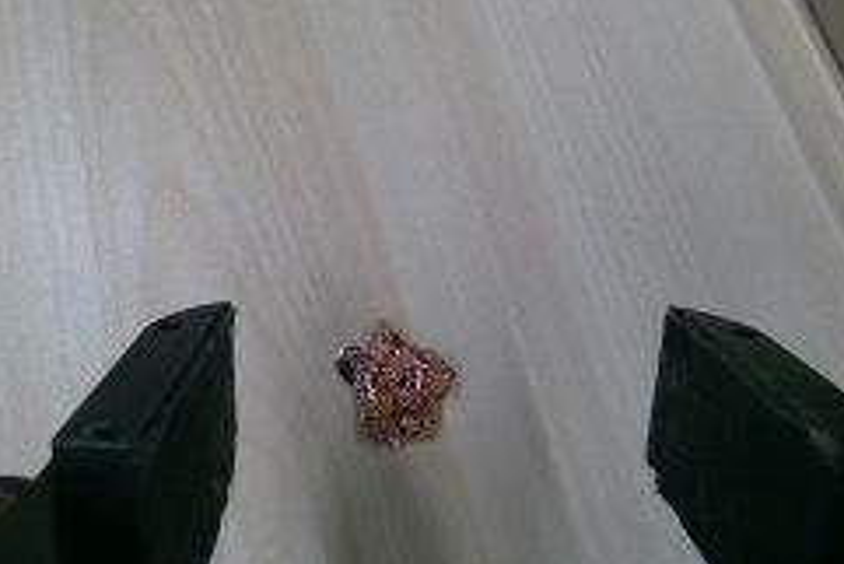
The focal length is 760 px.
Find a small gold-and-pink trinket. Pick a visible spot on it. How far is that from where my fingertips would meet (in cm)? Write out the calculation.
Where the fingertips would meet: pixel (430, 345), depth: about 11.2 cm
Small gold-and-pink trinket: pixel (393, 387), depth: about 13.6 cm
Ahead = object depth - fingertip depth = 13.6 - 11.2 = 2.4 cm
Right of the fingertips: about -0.5 cm
Down from the fingertips: about 0.9 cm
Straight-line distance = sqrt(ahead^2 + right^2 + down^2) = sqrt(2.4^2 + (-0.5)^2 + 0.9^2) = 2.6 cm
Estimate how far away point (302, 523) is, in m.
0.133
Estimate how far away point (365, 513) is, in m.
0.134
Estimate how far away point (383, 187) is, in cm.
14.5
